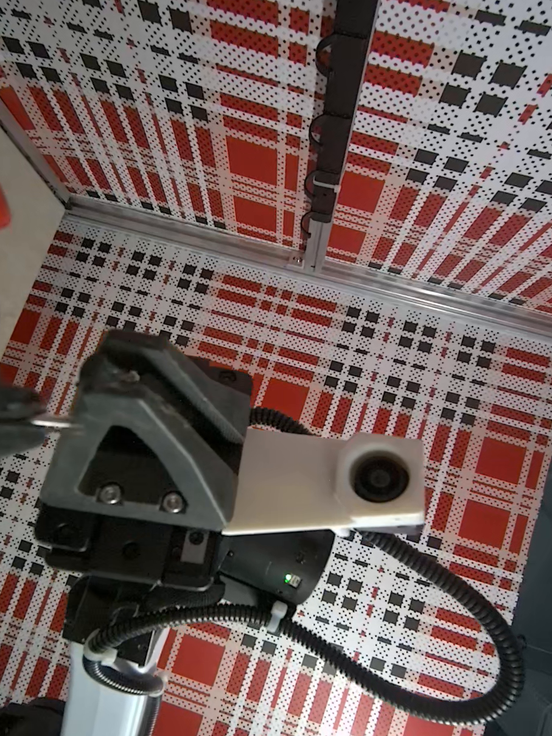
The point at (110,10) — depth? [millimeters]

~495 mm

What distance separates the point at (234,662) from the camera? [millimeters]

~642 mm

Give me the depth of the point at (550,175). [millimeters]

~501 mm

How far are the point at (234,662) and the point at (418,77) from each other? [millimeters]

~829 mm

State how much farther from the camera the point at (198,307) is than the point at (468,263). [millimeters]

~118 mm

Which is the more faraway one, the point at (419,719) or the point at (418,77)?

The point at (419,719)

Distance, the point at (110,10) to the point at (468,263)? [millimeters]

~544 mm

